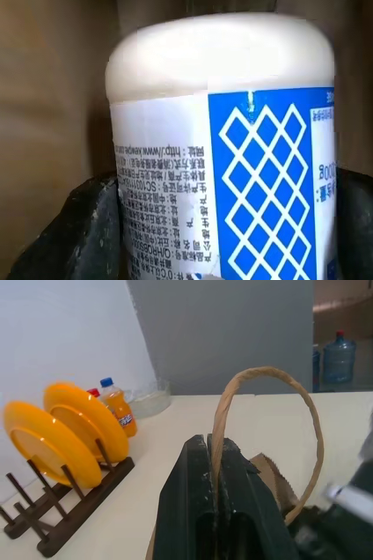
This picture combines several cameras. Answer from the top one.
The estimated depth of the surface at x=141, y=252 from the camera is 8.1 cm.
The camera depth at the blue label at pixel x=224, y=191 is 7.2 cm.
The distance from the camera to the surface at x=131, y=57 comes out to 7.9 cm.
